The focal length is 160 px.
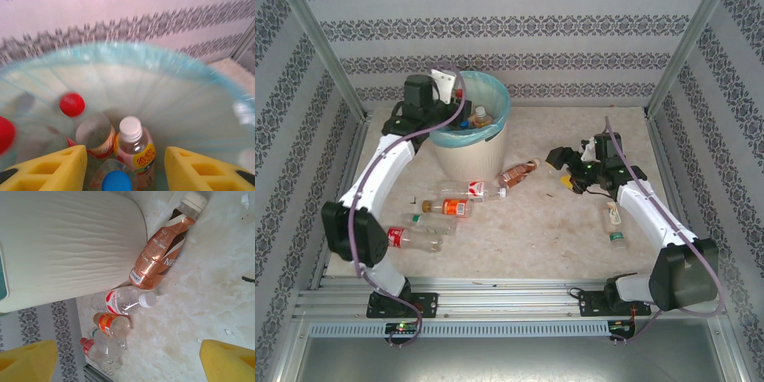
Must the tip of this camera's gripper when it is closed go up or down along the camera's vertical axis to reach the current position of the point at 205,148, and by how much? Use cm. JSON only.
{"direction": "down", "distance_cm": 2.3}

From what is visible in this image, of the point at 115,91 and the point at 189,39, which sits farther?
the point at 189,39

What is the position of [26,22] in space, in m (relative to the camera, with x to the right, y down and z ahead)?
(-0.179, -0.136, 0.281)

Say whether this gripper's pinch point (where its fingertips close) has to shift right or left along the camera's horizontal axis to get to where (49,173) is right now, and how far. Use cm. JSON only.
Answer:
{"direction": "left", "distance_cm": 3.6}

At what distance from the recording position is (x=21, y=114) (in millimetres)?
176

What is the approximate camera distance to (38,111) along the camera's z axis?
0.634ft

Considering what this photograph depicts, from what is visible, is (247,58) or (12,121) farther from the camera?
(247,58)

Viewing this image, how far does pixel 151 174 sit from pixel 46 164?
267mm

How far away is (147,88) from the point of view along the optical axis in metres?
0.228

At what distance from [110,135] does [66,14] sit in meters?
0.246

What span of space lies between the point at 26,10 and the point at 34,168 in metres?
0.302

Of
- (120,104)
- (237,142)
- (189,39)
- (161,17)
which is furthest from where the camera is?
(189,39)

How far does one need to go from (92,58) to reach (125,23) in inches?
8.65

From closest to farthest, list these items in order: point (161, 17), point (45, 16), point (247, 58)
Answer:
point (45, 16), point (161, 17), point (247, 58)

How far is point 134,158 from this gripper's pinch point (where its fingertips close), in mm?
144

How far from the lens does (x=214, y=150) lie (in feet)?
0.531

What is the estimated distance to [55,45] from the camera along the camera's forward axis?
13.26 inches

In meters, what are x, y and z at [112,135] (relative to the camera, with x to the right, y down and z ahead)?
(-0.020, 0.061, 0.250)

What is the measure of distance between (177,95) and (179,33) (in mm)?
359

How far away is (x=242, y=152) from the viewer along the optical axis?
0.136 m

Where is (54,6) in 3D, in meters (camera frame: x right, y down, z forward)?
(-0.129, -0.165, 0.284)

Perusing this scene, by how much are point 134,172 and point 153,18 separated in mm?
361

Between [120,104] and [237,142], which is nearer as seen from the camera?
[237,142]

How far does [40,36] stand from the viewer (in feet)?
1.018

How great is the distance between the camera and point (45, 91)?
0.197 meters

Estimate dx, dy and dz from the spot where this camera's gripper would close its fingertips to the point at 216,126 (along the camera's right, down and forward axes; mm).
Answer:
(94, -4, 67)

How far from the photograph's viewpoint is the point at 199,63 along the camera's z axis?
0.572 ft
